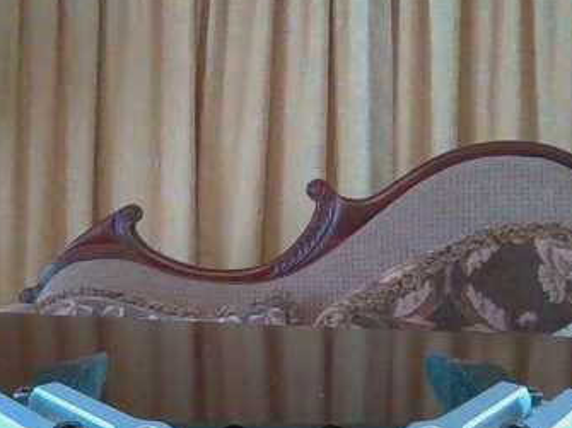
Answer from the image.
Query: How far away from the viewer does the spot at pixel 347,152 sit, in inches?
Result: 94.6 in
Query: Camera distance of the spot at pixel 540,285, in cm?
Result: 156.8 cm
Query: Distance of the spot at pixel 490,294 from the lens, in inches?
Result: 62.4 in
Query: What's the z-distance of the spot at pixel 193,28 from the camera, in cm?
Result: 244.4 cm
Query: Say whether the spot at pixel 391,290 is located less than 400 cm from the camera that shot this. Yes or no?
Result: yes
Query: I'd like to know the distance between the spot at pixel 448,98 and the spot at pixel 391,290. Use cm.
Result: 101.3 cm
